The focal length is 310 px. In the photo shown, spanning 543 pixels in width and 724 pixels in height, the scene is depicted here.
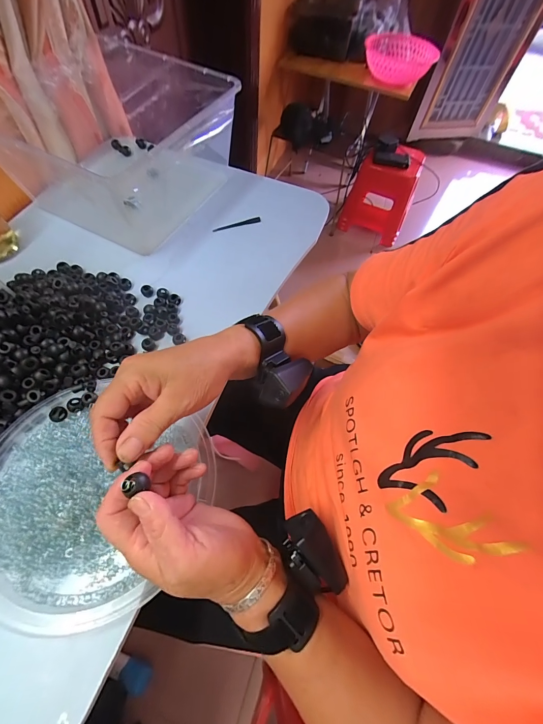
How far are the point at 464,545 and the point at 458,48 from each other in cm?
199.8

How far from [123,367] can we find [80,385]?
0.180 metres

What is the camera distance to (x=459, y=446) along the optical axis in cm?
19.8

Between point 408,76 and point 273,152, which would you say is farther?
point 273,152

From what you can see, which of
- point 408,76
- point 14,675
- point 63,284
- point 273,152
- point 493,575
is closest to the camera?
point 493,575

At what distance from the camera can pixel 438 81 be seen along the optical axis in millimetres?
1469

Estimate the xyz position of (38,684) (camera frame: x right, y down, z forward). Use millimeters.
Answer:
(-186, 257, 250)

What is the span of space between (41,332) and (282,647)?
1.340ft

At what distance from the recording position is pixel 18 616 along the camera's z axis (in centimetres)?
26.7

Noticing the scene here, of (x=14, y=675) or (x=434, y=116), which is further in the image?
(x=434, y=116)

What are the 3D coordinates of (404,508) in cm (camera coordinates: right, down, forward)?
(8.6, 9.5, 20.2)

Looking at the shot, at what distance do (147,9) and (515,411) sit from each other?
60.31 inches

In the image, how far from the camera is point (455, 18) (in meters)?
1.325

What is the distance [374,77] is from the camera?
3.874 feet

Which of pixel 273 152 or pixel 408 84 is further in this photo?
pixel 273 152

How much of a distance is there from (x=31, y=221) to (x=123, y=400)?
51.5 centimetres

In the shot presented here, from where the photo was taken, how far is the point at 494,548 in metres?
0.161

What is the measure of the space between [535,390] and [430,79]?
6.319 feet

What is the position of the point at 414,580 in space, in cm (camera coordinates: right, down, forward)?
(8.7, 13.3, 19.1)

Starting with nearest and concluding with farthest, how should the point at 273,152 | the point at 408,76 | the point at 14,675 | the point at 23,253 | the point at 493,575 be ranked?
the point at 493,575, the point at 14,675, the point at 23,253, the point at 408,76, the point at 273,152

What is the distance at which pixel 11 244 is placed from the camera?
518 millimetres

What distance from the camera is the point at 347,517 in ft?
0.800

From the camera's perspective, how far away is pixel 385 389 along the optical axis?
25.2 centimetres
